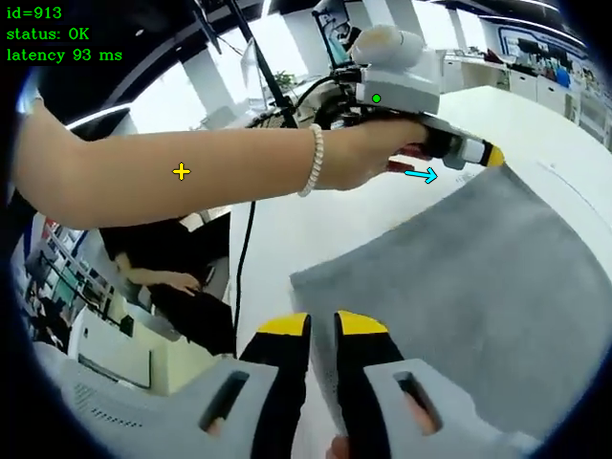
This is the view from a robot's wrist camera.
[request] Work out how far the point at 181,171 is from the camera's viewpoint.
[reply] 11.3 centimeters
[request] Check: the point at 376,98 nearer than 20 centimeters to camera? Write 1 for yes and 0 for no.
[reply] 1
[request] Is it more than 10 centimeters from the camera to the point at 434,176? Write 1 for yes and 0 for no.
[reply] 1
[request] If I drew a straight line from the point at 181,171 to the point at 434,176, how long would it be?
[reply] 31.3 centimeters
